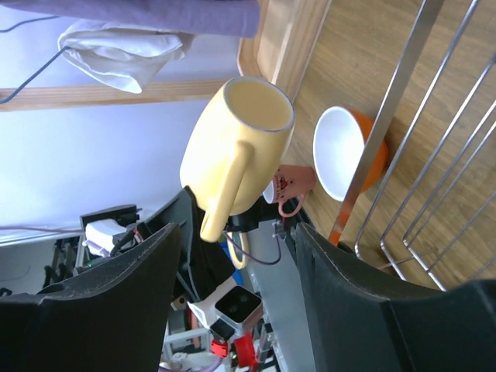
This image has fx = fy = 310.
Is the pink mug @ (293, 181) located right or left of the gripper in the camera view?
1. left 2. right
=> 2
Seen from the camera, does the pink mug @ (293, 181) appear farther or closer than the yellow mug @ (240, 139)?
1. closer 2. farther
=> 2
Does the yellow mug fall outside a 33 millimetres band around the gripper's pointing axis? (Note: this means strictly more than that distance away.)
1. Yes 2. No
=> 2
